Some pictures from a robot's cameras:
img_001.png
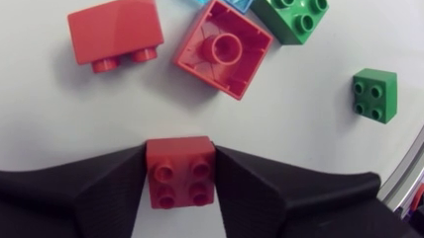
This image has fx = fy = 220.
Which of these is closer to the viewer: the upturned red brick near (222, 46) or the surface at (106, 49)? The surface at (106, 49).
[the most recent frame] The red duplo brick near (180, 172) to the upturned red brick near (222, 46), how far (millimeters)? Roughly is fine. 56 mm.
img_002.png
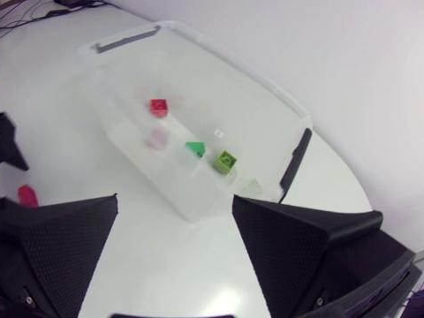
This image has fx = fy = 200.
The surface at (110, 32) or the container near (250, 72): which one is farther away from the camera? The surface at (110, 32).
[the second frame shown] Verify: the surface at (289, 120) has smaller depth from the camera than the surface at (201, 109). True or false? True.
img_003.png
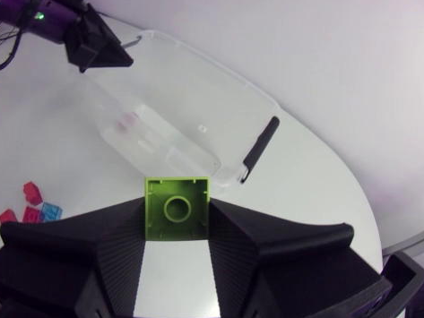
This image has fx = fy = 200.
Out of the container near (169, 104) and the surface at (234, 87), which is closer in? The surface at (234, 87).
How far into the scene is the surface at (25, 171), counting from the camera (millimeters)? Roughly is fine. 267 mm.
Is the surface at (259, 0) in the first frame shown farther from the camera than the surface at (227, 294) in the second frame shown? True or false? False.
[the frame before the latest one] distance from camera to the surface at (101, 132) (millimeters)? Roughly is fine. 325 mm.
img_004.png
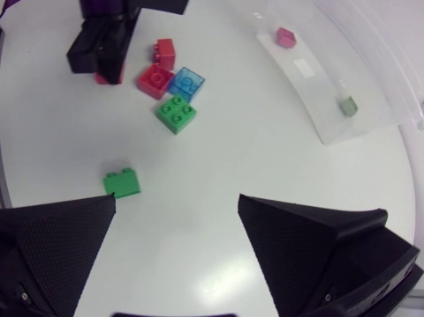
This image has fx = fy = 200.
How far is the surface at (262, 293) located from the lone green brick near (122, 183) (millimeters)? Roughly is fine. 215 mm.
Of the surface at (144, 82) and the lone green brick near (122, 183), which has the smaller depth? The lone green brick near (122, 183).
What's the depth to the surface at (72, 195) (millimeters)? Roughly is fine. 176 mm.
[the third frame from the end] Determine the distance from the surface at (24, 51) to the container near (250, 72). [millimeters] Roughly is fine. 664 mm.
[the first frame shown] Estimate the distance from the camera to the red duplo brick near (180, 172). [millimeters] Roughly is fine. 93 mm.
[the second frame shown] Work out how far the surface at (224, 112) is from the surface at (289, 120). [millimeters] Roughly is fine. 110 mm.
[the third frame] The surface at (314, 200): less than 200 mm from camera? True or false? False.
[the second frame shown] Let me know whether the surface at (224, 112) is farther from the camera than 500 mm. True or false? False.
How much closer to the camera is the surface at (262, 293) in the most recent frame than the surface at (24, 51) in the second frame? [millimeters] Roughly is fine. 137 mm.
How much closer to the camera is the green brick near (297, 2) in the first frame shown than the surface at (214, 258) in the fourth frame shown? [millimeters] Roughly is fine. 110 mm.
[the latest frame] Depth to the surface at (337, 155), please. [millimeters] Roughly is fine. 293 mm.
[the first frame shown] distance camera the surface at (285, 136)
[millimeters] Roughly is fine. 136 mm.
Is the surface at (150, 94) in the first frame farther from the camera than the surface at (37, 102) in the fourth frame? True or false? False.
